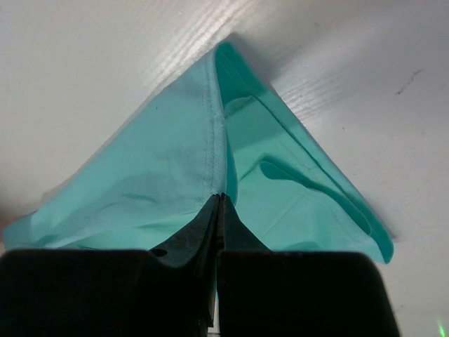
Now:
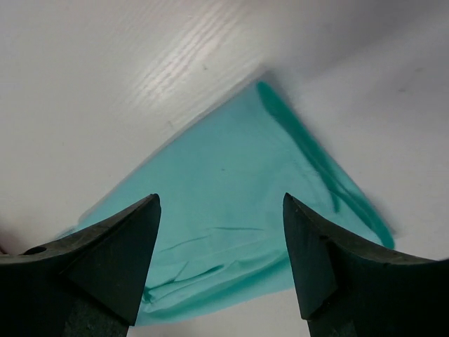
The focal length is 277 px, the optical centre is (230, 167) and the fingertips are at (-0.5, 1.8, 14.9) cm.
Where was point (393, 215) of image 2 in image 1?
[391, 219]
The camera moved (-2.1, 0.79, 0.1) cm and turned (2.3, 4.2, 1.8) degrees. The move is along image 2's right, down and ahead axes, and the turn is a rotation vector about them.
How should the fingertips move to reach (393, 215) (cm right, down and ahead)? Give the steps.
In image 1: (391, 219)
Lens distortion: small
Corrected for the turn = (391, 219) rotated by (-2.3, -4.2, -1.8) degrees = (368, 224)
Parallax in x = 368 - 393 = -25 px
Pixels from centre = 368 - 230 = 138 px
Depth = (focal length * move right - pixels from centre * move ahead) / parallax = (277 * (-2.1) - 138 * 0.1) / (-25) = (-581.7 - 13.8) / (-25) = -595.5 / (-25) = 23.8 cm
Right of the camera ~ 14.2 cm
Down from the camera ~ 4.2 cm
From the fingertips = (right, down, depth) - fingertips = (14.2, 4.2, 23.8) - (-0.5, 1.8, 14.9) = (14.7, 2.4, 8.9) cm
Would the fingertips close on that exact spot? no
